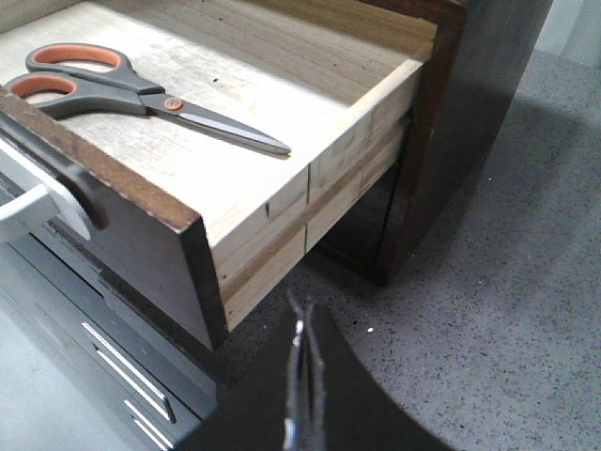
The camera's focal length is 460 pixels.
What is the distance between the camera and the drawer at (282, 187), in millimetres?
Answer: Its depth is about 174 mm.
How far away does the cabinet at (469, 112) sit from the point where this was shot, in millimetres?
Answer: Roughly 301 mm from the viewpoint.
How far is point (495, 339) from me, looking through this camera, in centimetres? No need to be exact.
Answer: The depth is 32 cm.
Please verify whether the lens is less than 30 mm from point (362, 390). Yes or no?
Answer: No
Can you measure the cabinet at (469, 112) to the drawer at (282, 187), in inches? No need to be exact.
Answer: Just about 7 in.
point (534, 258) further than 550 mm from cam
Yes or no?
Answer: No
